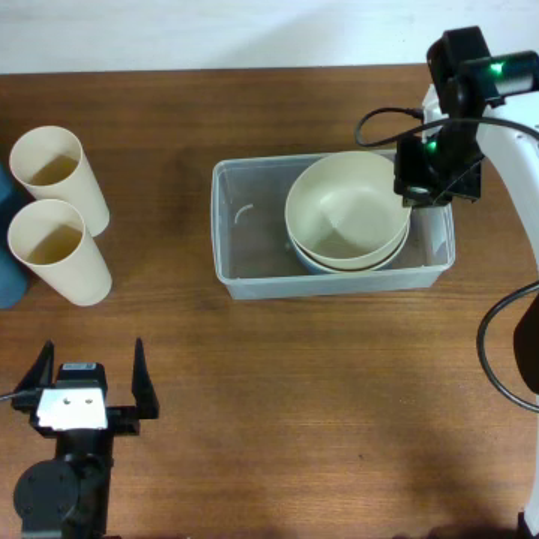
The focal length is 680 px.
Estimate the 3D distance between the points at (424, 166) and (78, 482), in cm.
48.3
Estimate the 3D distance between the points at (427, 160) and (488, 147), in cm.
14.1
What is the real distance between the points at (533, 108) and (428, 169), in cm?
18.1
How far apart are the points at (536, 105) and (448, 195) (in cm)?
21.3
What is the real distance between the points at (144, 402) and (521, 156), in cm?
44.8
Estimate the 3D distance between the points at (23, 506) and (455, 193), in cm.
54.4
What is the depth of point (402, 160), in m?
0.775
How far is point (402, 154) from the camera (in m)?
0.778
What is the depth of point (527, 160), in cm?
57.5
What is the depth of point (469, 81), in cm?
62.8
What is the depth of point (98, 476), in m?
0.677
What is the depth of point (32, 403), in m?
0.698
